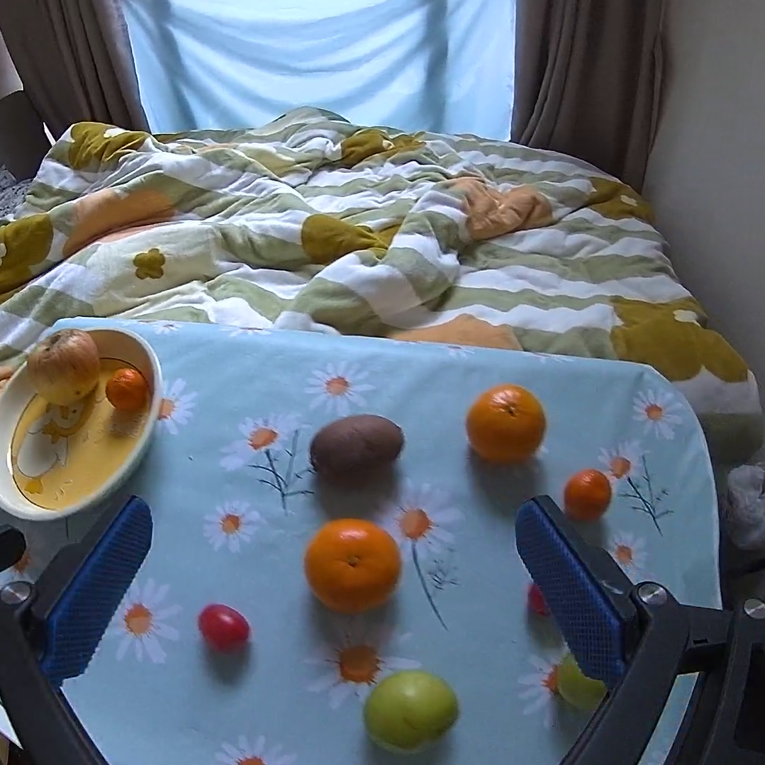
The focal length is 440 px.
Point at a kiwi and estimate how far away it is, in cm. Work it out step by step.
Pixel: (358, 448)
Endpoints: (312, 467), (403, 433)
Apparent size = sqrt((403 - 312)^2 + (467 - 433)^2) = 97 px
Physical size ≈ 6.7 cm
Distance = focal length * physical size / apparent size = 440 * 6.7 / 97 = 30.4 cm
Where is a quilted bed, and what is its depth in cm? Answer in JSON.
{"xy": [330, 234], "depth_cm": 73.7}
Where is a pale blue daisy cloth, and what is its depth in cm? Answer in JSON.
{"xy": [244, 461], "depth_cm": 32.7}
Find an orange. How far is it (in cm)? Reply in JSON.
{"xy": [505, 423], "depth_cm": 27.7}
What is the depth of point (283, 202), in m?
0.816
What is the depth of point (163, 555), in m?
0.283
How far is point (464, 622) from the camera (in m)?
0.239
